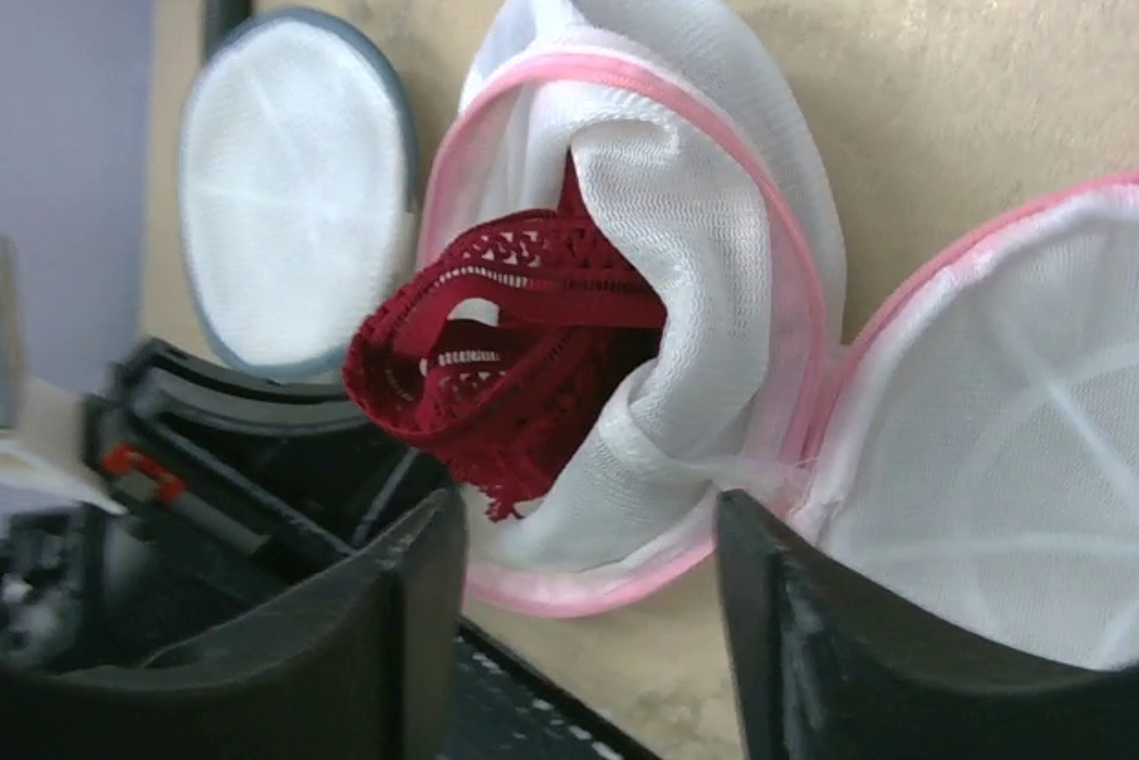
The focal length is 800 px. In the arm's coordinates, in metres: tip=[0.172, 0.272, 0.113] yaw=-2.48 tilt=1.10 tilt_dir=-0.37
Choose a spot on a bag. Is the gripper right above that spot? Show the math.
Bag: pixel (619, 90)
Where the gripper would land: (795, 481)
Offset right in the image ≈ 0.001 m
Offset up in the image ≈ 0.079 m
Image right, in the arm's axes = (cos(yaw), sin(yaw)) = (cos(-2.48), sin(-2.48)) = (-0.789, -0.614)
Image up, in the arm's axes = (-sin(yaw), cos(yaw)) = (0.614, -0.789)
Move = offset right × image right + offset up × image up = 0.001 × (-0.789, -0.614) + 0.079 × (0.614, -0.789) = (0.048, -0.063) m
Target = tip + move = (0.172, 0.272) + (0.048, -0.063) = (0.220, 0.209) m
Length of the move = √(0.048² + (-0.063)²) = 0.079 m
Lined up (within 0.02 m)? 0.079 ≥ 0.02, so no
